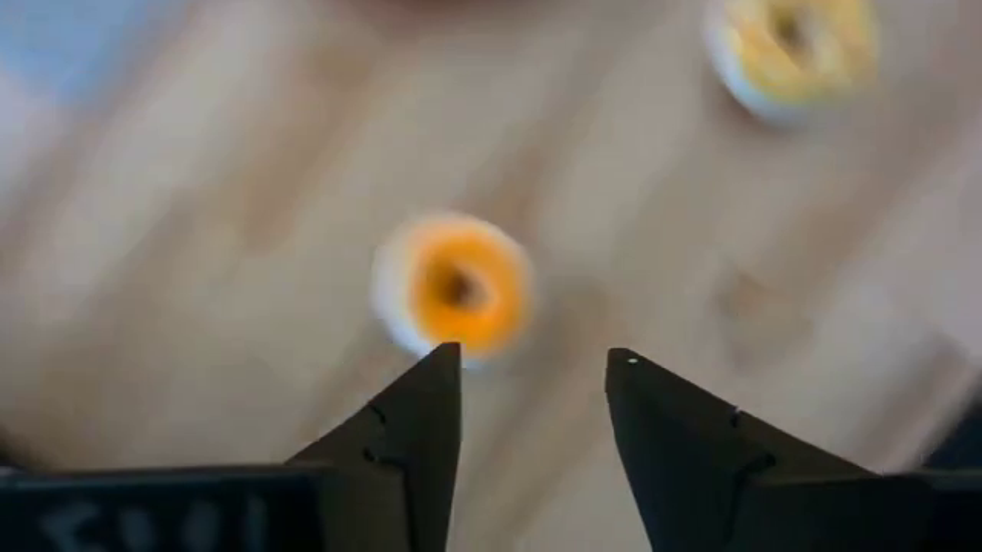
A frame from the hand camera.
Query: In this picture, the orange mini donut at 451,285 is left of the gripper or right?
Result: left
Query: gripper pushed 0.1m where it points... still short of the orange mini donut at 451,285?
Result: nope
